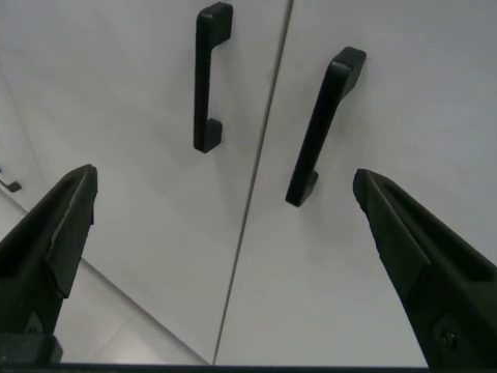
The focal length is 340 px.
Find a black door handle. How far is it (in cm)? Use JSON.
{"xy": [343, 72], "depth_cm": 16.2}
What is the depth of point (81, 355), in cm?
68.7
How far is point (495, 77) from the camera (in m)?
0.144
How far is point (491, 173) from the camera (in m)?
0.164
